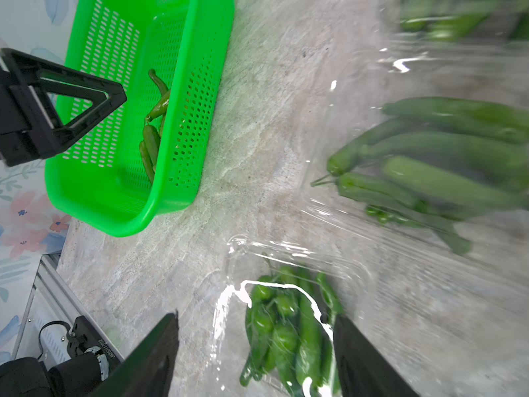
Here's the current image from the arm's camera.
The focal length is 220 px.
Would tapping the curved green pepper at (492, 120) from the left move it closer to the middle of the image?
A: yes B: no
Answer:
B
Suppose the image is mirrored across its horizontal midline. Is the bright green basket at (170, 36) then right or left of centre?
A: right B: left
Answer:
B
